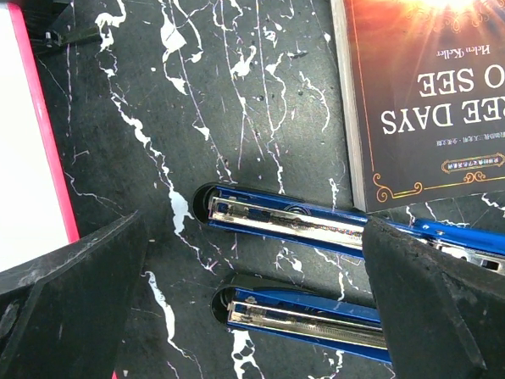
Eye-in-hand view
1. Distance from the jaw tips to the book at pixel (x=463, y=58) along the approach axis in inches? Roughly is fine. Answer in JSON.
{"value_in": 4}
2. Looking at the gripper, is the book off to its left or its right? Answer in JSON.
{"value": "right"}
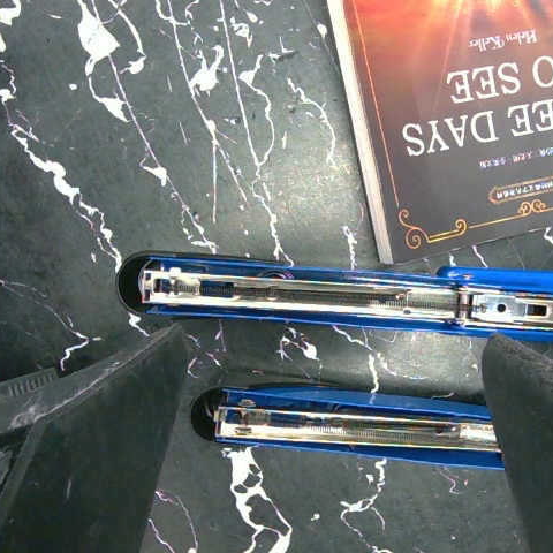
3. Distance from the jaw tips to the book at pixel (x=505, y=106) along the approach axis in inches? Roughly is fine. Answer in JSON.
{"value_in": 5}
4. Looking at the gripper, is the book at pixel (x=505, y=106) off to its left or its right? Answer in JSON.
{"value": "right"}
